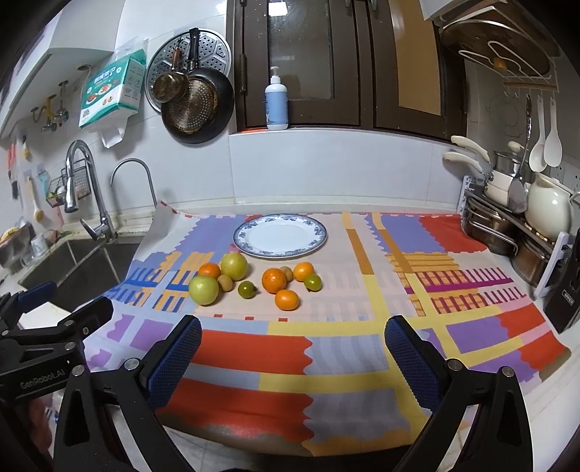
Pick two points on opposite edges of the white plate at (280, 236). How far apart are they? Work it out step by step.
Actual size ≈ 21.8 cm
Opposite edges: (232, 238), (327, 235)
Apparent size = √((327 − 232)² + (238 − 235)²) = 95 px
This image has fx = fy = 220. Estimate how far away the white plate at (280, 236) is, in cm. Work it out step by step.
Depth = focal length × actual size / apparent size = 220 × 21.8 / 95 = 50.5 cm
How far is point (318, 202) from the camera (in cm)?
61.6
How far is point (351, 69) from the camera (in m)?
0.472
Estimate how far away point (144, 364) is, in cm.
6.2
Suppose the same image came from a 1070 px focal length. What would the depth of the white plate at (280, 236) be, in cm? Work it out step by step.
Depth = focal length × actual size / apparent size = 1070 × 21.8 / 95 = 245.5 cm
